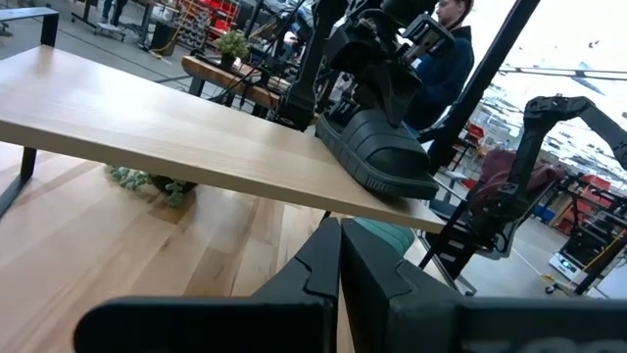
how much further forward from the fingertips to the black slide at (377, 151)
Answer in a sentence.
The gripper's remaining advance to be level with the black slide at (377, 151) is 0.231m.
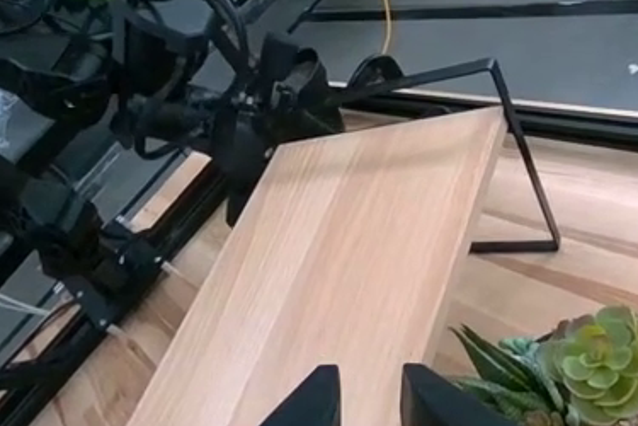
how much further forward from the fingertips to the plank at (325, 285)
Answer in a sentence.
The gripper's remaining advance to be level with the plank at (325, 285) is 0.230m.
